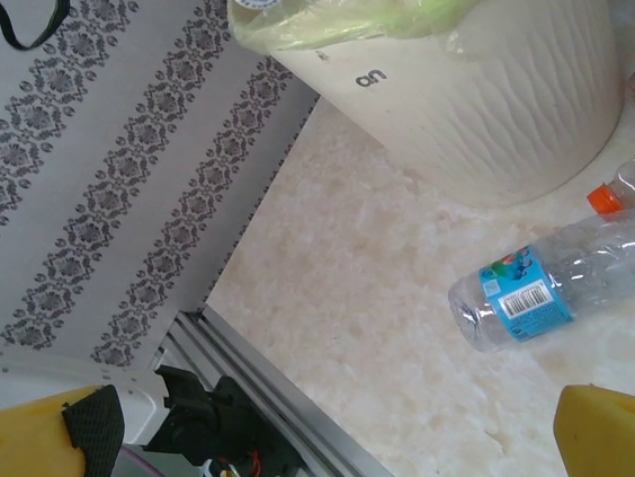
Query: As pictured, is the blue-labelled bottle at 561,281 to the left or the right of the gripper fingers?
Result: right
Query: Moving 480 mm along the pointing direction, do the gripper's fingertips overshoot the blue-labelled bottle at 561,281?
Result: yep
